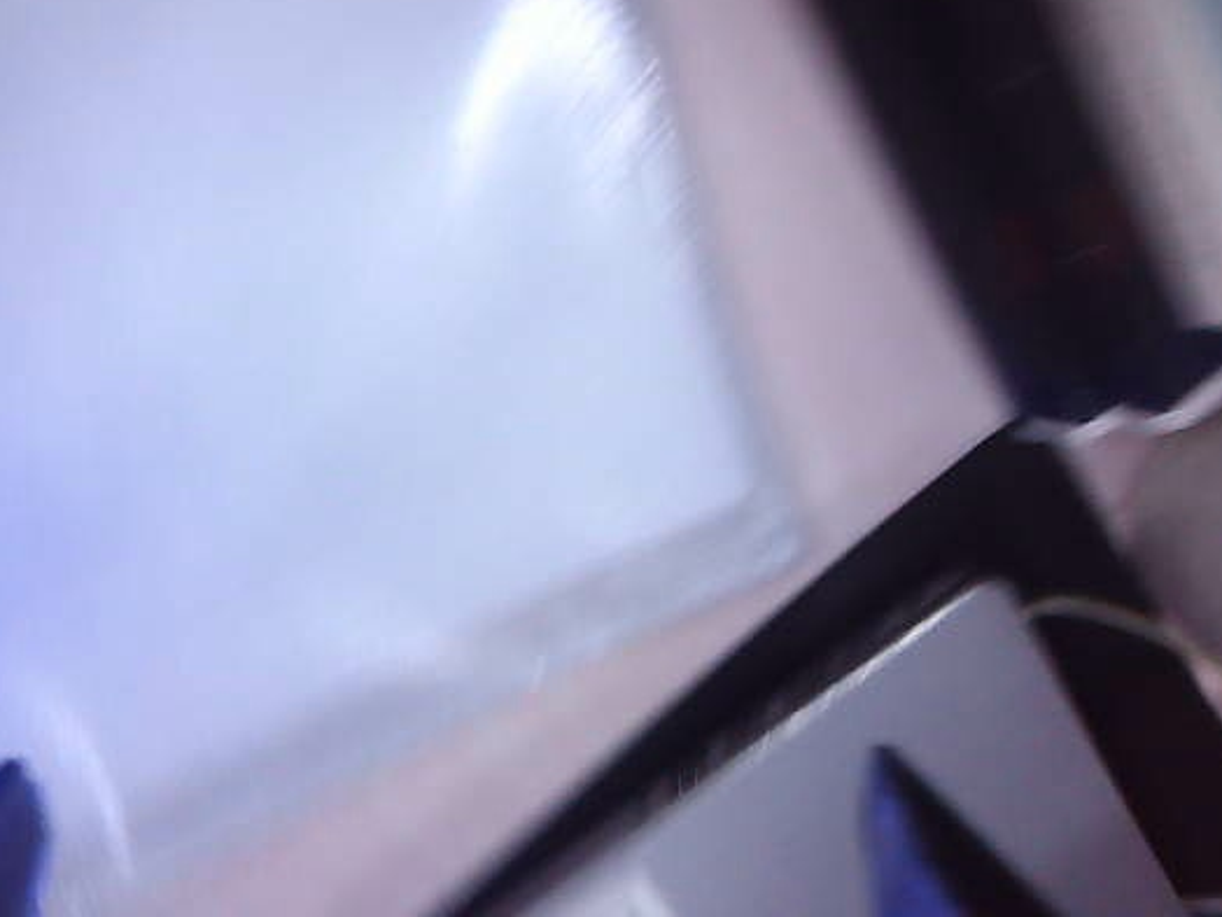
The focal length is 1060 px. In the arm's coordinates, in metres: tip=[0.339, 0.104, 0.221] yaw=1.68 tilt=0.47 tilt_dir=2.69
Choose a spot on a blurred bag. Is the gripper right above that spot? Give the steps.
Blurred bag: at (271, 332)
Where the gripper would land: (347, 382)
Error right in the picture ≈ -0.019 m
Error up in the picture ≈ 0.014 m
Picture right, in the arm's axes = (cos(yaw), sin(yaw)) = (cos(1.68), sin(1.68)) = (-0.109, 0.994)
Picture up, in the arm's axes = (-sin(yaw), cos(yaw)) = (-0.994, -0.109)
Move = error right * picture right + error up * picture up = -0.019 * (-0.109, 0.994) + 0.014 * (-0.994, -0.109) = (-0.012, -0.020) m
Goal = tip + move = (0.339, 0.104) + (-0.012, -0.020) = (0.327, 0.084) m
Distance to move = sqrt((-0.012)^2 + (-0.020)^2) = 0.023 m
Lined up (within 0.02 m)? 0.023 >= 0.02, so no
